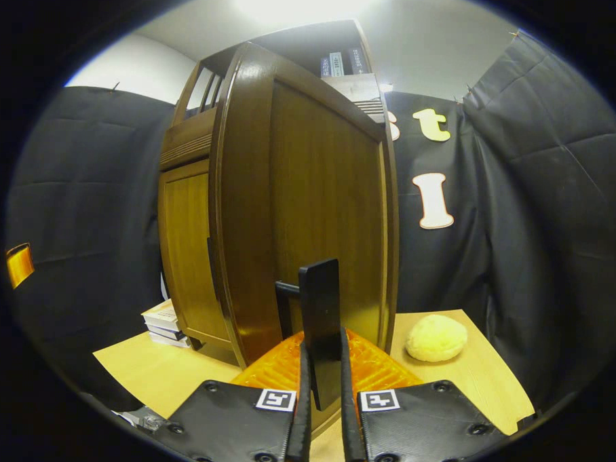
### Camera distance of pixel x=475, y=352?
387 mm

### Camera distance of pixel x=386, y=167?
316 mm

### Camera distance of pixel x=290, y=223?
164 mm

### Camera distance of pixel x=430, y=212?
935 mm

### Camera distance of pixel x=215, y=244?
124 mm

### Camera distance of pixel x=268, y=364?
92 mm

